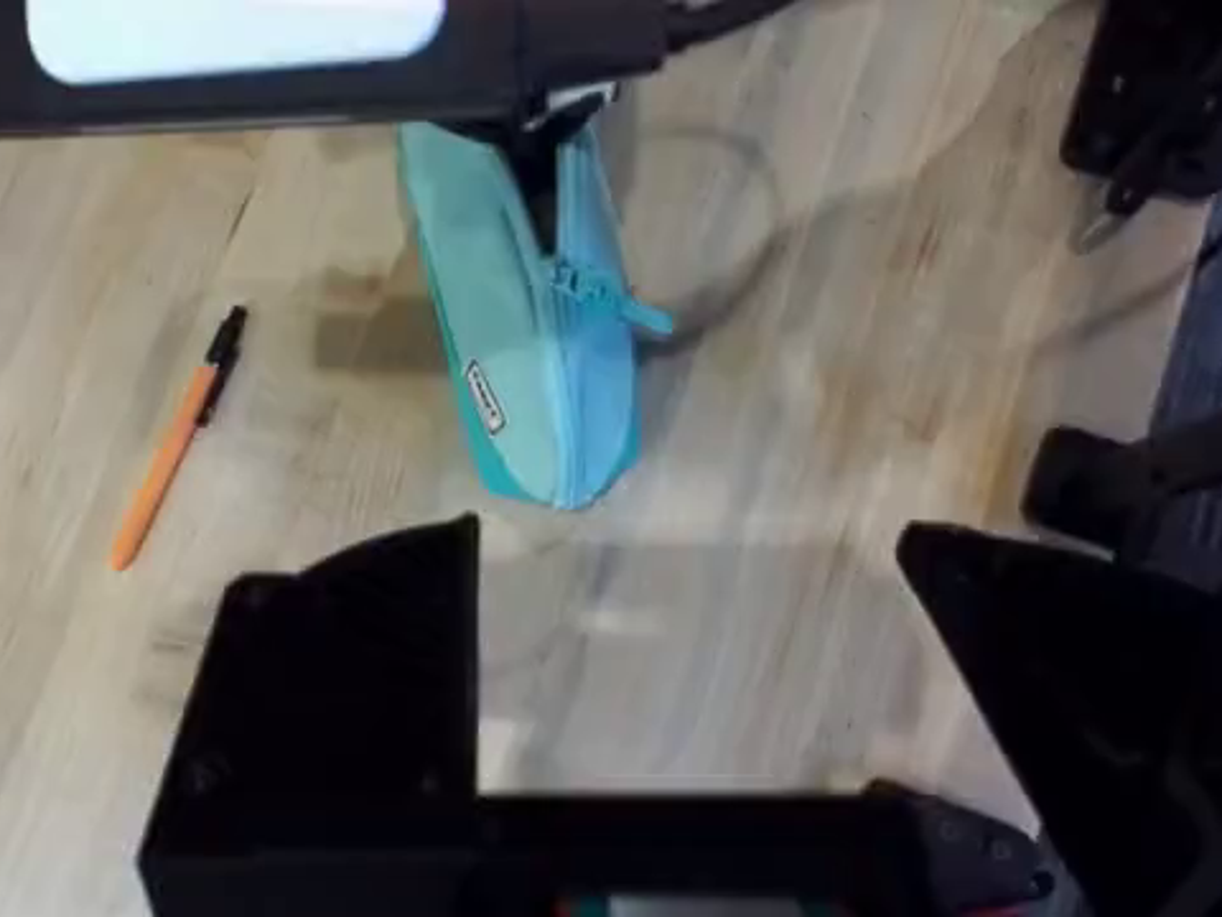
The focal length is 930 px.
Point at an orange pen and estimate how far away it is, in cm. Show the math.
Pixel: (215, 370)
Endpoints: (117, 568), (246, 311)
Size in the image = √((246 - 117)² + (568 - 311)²) = 288 px
Real size ≈ 14.5 cm
Depth = focal length × real size / size in the image = 930 × 14.5 / 288 = 46.8 cm
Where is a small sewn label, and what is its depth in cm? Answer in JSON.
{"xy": [492, 416], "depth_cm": 41.3}
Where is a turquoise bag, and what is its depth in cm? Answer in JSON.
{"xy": [535, 306], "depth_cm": 37.3}
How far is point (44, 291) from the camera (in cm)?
50.1
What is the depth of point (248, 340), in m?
0.480
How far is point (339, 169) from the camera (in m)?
0.490
